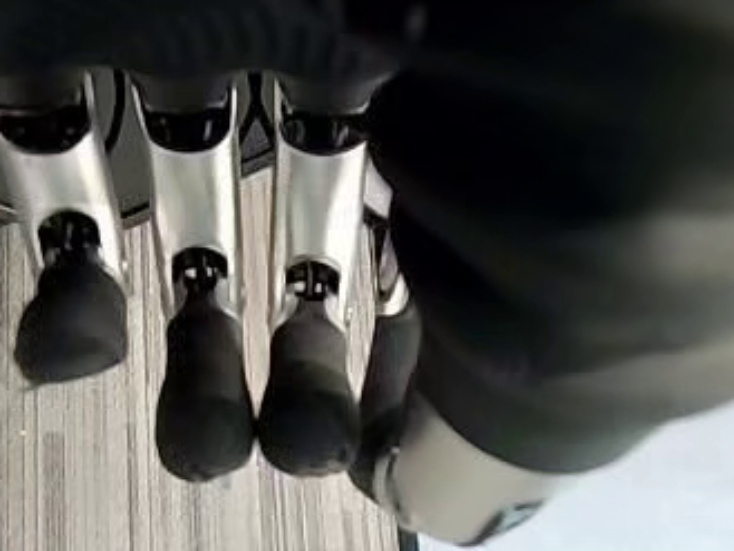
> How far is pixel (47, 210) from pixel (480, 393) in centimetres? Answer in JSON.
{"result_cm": 8.4}
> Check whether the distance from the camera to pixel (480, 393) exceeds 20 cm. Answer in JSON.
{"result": false}
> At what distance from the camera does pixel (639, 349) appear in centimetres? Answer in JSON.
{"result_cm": 7.6}
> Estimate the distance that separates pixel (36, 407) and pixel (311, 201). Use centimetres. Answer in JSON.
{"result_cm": 69.6}
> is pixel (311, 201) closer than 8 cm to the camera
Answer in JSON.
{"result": false}
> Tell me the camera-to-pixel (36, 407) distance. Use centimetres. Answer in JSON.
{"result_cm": 71.2}
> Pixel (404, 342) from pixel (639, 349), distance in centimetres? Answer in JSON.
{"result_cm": 4.6}
